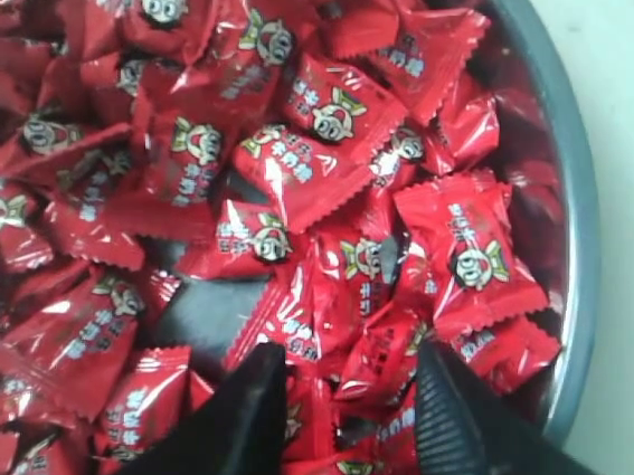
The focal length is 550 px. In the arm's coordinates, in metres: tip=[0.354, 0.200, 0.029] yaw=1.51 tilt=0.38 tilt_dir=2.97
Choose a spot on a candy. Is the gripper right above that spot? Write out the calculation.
Candy: pixel (380, 363)
Going straight down, the gripper lands at: (347, 356)
Gap right in the picture ≈ 0.009 m
Gap up in the picture ≈ -0.001 m
Picture right, in the arm's axes = (cos(yaw), sin(yaw)) = (cos(1.51), sin(1.51)) = (0.061, 0.998)
Picture up, in the arm's axes = (-sin(yaw), cos(yaw)) = (-0.998, 0.061)
Move = gap right * picture right + gap up * picture up = 0.009 * (0.061, 0.998) + (-0.001) * (-0.998, 0.061) = (0.002, 0.009) m
Target = tip + move = (0.354, 0.200) + (0.002, 0.009) = (0.356, 0.209) m
Length of the move = sqrt(0.002^2 + 0.009^2) = 0.009 m
Lined up (within 0.02 m)? 0.009 < 0.02, so yes
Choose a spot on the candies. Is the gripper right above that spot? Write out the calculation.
Candies: pixel (325, 123)
Going straight down, the gripper lands at: (347, 356)
Gap right in the picture ≈ -0.007 m
Gap up in the picture ≈ 0.063 m
Picture right, in the arm's axes = (cos(yaw), sin(yaw)) = (cos(1.51), sin(1.51)) = (0.061, 0.998)
Picture up, in the arm's axes = (-sin(yaw), cos(yaw)) = (-0.998, 0.061)
Move = gap right * picture right + gap up * picture up = -0.007 * (0.061, 0.998) + 0.063 * (-0.998, 0.061) = (-0.063, -0.003) m
Target = tip + move = (0.354, 0.200) + (-0.063, -0.003) = (0.291, 0.197) m
Length of the move = sqrt((-0.063)^2 + (-0.003)^2) = 0.063 m
Lined up (within 0.02 m)? 0.063 >= 0.02, so no
